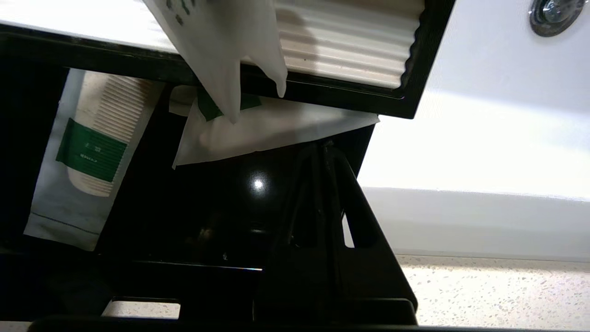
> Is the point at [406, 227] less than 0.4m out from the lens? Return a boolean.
True
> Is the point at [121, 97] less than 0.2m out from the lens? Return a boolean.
True
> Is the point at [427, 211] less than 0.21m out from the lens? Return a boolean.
False
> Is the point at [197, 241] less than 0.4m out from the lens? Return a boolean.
True
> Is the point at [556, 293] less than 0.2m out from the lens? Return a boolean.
False
